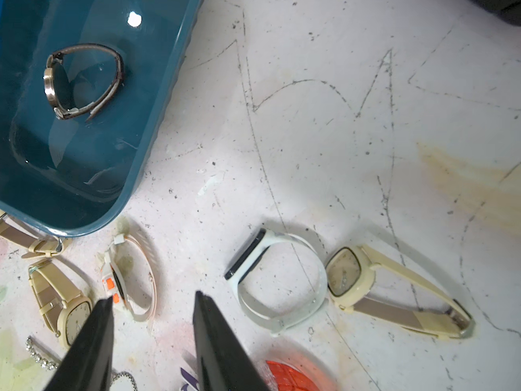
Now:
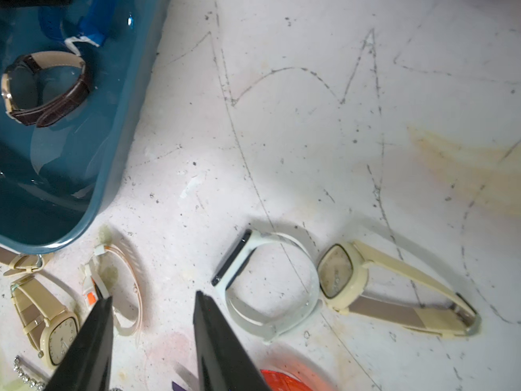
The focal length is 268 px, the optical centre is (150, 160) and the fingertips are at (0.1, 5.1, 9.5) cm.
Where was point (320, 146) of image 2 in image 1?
[334, 155]
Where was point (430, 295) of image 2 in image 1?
[429, 300]
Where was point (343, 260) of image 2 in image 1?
[350, 262]
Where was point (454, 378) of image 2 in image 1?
[446, 378]
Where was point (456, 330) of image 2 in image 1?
[451, 333]
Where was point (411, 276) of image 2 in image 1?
[414, 280]
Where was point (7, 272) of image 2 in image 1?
[25, 255]
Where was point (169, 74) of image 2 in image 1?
[195, 77]
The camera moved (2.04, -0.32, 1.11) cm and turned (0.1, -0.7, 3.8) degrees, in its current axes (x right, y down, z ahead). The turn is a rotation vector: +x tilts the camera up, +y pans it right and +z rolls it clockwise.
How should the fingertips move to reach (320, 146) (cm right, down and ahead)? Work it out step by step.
Same point in image 1: (334, 155)
Lens distortion: small
Corrected for the turn = (334, 155) rotated by (-0.1, 0.7, -3.8) degrees = (338, 143)
Disparity in x = 338 - 320 = 18 px
Pixels from centre = 338 - 150 = 188 px
Depth = (focal length × move right - pixels from centre × move ahead) / disparity = (268 × 2.04 - 188 × 1.11) / 18 = (546.72 - 208.68) / 18 = 338.04 / 18 = 18.8 cm
Right of the camera = (x - centre x) × depth / focal length = (320 - 150) × 18.8 / 268 = 11.9 cm
Down from the camera = (y - centre y) × depth / focal length = (146 - 160) × 18.8 / 268 = -1.0 cm
Offset = (right, down, depth) - fingertips = (11.9, -1.0, 18.8) - (0.1, 5.1, 9.5) = (11.8, -6.1, 9.3) cm
Would the fingertips close on that exact spot? no
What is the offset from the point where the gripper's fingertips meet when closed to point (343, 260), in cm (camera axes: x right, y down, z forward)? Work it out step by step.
Same point in image 1: (350, 262)
Lens distortion: small
Corrected for the turn = (350, 262) rotated by (-0.1, 0.7, -3.8) degrees = (362, 250)
Disparity in x = 362 - 343 = 19 px
Pixels from centre = 362 - 150 = 212 px
Depth = (focal length × move right - pixels from centre × move ahead) / disparity = (268 × 2.04 - 212 × 1.11) / 19 = (546.72 - 235.32) / 19 = 311.4 / 19 = 16.4 cm
Right of the camera ≈ 11.8 cm
Down from the camera ≈ 5.7 cm
Offset = (right, down, depth) - fingertips = (11.8, 5.7, 16.4) - (0.1, 5.1, 9.5) = (11.7, 0.6, 6.9) cm
Would the fingertips close on that exact spot? no
